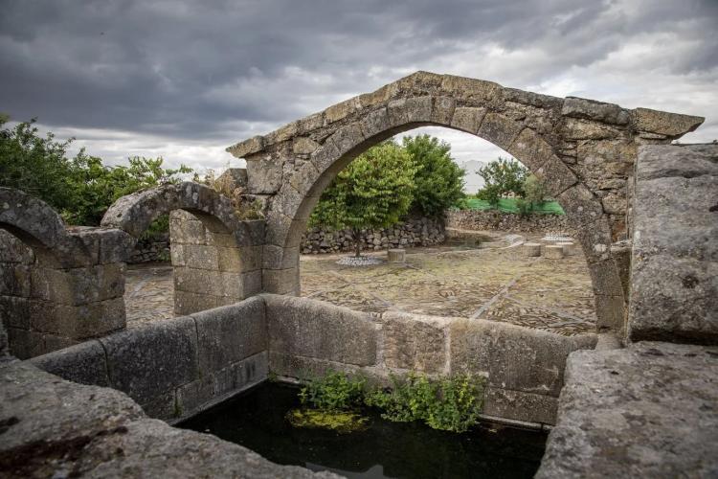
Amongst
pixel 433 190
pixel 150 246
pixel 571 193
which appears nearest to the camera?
pixel 571 193

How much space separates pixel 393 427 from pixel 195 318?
2088 mm

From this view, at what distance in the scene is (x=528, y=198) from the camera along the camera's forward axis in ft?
74.8

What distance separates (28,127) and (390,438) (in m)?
11.5

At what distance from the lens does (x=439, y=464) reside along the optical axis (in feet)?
12.2

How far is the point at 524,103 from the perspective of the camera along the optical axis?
15.9 feet

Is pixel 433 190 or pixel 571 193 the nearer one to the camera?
pixel 571 193

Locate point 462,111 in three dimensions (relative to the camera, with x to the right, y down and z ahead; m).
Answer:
(1.12, -1.37, 5.08)

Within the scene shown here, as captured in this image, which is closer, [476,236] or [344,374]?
[344,374]

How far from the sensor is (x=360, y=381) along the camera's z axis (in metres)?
4.65

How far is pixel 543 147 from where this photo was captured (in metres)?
4.75

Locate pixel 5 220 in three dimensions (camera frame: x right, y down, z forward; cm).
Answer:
(-248, -13, 331)

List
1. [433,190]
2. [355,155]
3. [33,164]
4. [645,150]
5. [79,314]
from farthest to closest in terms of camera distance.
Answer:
[433,190], [33,164], [355,155], [79,314], [645,150]

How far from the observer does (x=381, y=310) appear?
752cm

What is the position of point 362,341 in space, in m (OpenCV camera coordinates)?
(0.03, 1.01, 4.70)

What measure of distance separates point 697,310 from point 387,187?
10716 mm

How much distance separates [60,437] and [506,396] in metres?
3.45

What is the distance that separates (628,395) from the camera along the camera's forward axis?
1.48 meters

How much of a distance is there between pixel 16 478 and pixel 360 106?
4926 mm

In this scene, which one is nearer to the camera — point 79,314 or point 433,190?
point 79,314

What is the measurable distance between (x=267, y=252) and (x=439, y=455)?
3413 mm

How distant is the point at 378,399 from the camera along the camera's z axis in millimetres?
4484

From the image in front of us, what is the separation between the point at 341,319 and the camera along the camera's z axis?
4770mm
